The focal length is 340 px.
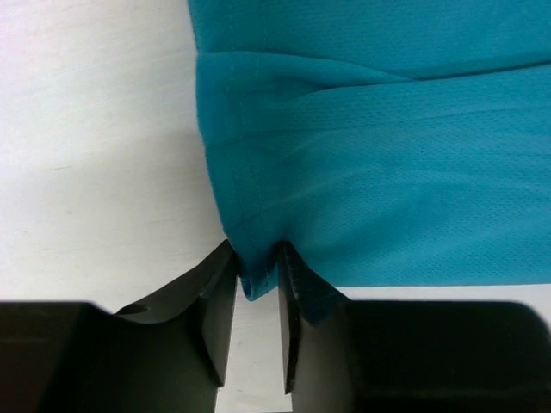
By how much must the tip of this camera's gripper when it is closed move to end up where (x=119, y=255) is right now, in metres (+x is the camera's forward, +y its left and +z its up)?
(0.008, 0.065, -0.005)

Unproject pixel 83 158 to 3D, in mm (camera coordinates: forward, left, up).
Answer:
(124, 69, 19)

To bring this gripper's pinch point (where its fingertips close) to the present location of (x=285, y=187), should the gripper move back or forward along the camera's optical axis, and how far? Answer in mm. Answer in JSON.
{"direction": "back", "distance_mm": 20}

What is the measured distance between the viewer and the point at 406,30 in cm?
9.3

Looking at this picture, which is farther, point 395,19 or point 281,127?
point 281,127

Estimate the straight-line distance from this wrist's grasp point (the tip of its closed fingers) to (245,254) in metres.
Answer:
0.007

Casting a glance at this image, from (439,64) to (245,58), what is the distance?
2.27 inches

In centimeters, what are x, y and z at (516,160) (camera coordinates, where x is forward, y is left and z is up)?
(11.7, -8.7, 1.7)

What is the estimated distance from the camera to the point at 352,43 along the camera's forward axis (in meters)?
0.096

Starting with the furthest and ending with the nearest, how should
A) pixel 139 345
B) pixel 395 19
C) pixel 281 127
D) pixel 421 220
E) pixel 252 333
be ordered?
pixel 252 333, pixel 421 220, pixel 281 127, pixel 395 19, pixel 139 345

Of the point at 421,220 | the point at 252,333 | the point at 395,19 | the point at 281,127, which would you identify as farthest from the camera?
the point at 252,333

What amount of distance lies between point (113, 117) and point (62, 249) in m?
0.080

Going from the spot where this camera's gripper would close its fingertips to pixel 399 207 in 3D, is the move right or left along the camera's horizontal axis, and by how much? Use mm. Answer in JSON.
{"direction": "right", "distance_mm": 56}

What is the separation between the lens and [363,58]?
0.098m

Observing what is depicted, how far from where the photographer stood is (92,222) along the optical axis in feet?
0.475

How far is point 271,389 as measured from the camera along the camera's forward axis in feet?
0.818

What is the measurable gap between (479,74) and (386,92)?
0.028 m

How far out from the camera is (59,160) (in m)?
0.125

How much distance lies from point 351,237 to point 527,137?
0.070 m

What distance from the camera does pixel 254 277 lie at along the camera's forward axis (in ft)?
0.505

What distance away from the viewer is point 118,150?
0.121 metres

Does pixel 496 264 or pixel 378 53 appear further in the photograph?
pixel 496 264

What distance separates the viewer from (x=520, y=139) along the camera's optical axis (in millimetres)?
112

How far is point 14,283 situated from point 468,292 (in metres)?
0.235

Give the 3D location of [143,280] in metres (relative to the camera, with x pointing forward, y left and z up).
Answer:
(0.169, 0.063, -0.035)
